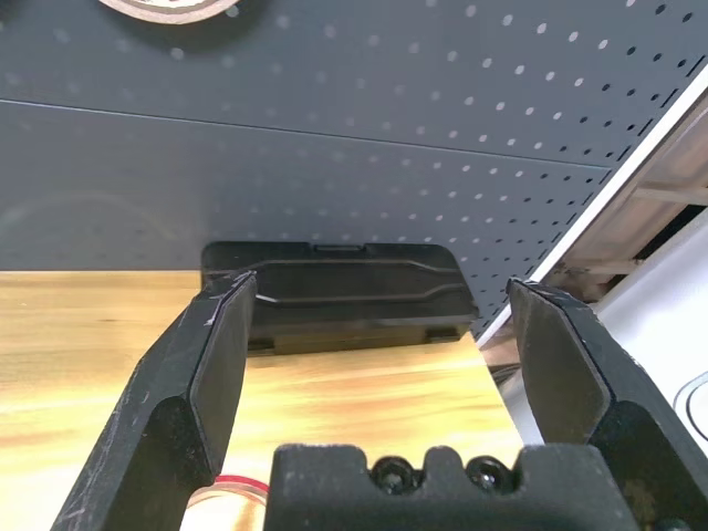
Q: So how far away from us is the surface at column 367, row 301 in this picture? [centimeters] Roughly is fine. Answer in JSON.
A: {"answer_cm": 32}
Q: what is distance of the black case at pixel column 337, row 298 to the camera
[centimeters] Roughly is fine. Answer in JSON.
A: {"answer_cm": 32}
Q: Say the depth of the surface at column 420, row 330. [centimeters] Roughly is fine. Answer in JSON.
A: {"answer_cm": 34}
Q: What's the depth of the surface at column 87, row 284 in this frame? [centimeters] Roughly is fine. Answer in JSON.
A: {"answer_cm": 31}
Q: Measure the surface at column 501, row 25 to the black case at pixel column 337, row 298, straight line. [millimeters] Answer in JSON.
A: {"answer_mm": 200}
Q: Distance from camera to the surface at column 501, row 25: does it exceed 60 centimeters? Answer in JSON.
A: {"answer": false}
